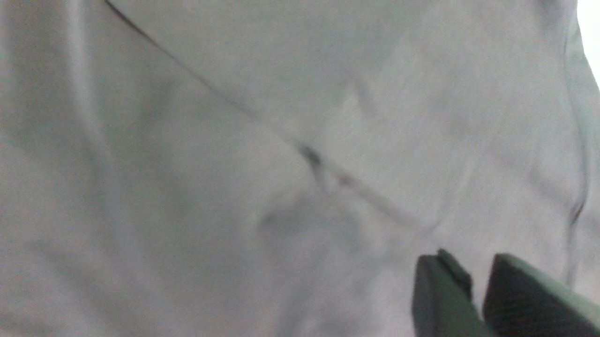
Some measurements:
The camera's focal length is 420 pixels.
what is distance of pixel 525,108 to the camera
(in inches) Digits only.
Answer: 10.5
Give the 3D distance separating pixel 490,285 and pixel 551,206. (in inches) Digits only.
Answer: 7.5
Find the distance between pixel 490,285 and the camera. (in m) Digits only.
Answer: 0.111
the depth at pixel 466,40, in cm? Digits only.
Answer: 26.3
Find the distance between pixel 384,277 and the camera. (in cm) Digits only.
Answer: 25.8
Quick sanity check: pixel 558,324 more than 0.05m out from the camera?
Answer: Yes.
